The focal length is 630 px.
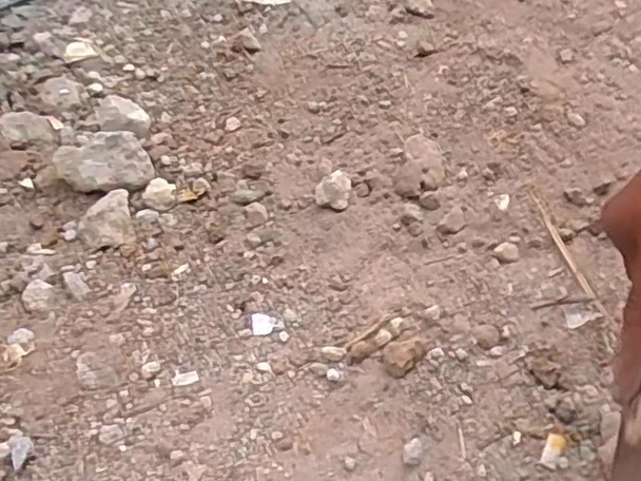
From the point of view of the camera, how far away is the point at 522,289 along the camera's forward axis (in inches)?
19.68

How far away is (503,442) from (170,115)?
1.356 ft

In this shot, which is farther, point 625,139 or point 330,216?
point 625,139

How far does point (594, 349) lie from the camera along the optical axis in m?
0.465

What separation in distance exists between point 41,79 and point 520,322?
51.7 centimetres

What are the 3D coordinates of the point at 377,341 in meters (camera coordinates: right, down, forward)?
(0.042, 0.074, 0.463)

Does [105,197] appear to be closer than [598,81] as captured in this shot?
Yes

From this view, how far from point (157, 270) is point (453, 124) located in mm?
313

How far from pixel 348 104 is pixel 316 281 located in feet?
0.680

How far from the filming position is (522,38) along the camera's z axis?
69.7cm

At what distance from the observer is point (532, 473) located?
408 millimetres

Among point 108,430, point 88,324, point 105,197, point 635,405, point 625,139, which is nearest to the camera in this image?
point 635,405

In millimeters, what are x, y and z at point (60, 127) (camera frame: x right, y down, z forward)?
(-250, -109, 595)

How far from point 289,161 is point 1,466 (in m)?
0.332

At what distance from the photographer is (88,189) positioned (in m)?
0.539

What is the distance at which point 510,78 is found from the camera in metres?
0.650

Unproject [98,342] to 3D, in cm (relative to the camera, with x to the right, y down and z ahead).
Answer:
(-16.2, 7.4, 45.6)

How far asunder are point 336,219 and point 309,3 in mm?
318

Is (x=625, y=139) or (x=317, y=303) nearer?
(x=317, y=303)

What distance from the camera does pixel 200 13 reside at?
2.352 feet

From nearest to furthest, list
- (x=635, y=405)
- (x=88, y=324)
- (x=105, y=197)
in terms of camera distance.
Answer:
(x=635, y=405) < (x=88, y=324) < (x=105, y=197)

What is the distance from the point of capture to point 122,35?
2.255ft

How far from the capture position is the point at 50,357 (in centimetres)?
45.0
